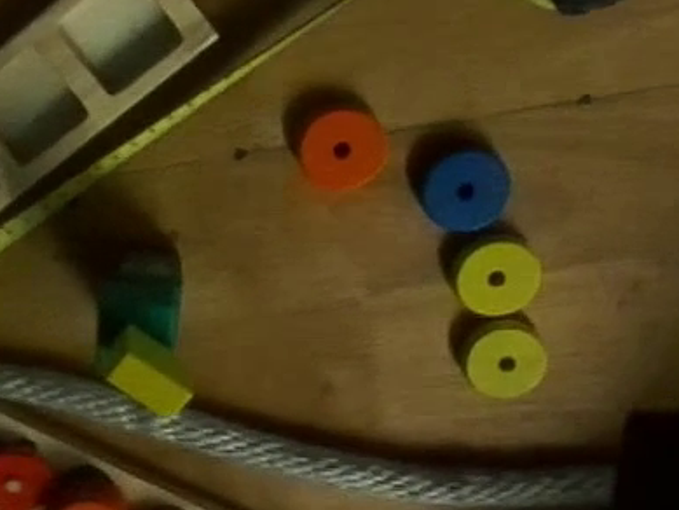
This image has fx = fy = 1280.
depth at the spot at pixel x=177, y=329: 543 mm
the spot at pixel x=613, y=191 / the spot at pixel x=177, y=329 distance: 198 mm
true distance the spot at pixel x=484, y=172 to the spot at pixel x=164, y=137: 135 mm
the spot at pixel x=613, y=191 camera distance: 596 mm
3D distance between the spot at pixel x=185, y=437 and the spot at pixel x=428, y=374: 116 mm
